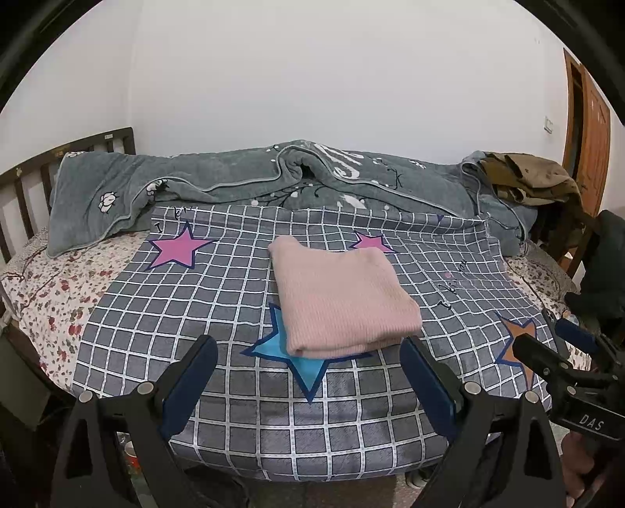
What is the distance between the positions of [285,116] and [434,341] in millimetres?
945

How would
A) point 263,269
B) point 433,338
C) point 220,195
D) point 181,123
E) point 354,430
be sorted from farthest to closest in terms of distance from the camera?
point 181,123 > point 220,195 > point 263,269 > point 433,338 > point 354,430

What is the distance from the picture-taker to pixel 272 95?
2.553 feet

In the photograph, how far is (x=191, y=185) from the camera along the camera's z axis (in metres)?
0.567

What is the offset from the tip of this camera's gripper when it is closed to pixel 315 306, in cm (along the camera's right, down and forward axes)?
(0.9, 1.0, 17.3)

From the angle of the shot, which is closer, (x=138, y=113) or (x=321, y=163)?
(x=321, y=163)

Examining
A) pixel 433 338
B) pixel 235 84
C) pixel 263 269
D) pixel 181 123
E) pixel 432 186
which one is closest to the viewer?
pixel 433 338

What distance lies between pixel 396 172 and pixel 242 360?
2.375 ft

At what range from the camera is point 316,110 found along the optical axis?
2.677ft

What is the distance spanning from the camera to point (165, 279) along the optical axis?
0.408m

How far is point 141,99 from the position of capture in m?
0.704

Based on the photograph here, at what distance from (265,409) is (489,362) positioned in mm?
358

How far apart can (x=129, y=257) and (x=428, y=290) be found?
686 mm

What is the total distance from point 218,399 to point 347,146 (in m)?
0.974

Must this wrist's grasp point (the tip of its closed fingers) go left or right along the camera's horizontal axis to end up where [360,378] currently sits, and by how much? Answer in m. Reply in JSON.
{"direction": "right", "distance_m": 0.068}

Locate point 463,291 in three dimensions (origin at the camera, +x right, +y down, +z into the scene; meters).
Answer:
(0.332, 0.043, 0.439)

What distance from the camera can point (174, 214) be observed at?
53.6 centimetres

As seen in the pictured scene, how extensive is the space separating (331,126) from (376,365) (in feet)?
2.979

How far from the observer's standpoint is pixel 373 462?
0.724 feet

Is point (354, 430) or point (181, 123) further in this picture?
point (181, 123)

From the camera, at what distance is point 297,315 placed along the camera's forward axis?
0.298 meters

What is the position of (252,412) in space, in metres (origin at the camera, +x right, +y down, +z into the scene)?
(-0.069, 0.173, 0.255)

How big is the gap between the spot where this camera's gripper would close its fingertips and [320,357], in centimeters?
18.7

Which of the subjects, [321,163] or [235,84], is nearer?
[321,163]

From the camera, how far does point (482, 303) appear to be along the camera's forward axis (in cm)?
40.7

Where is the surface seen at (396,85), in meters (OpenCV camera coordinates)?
(0.364, -0.775, 0.726)

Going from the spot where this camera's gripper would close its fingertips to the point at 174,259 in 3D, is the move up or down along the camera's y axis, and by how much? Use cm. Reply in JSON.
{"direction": "up", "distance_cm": 6.2}
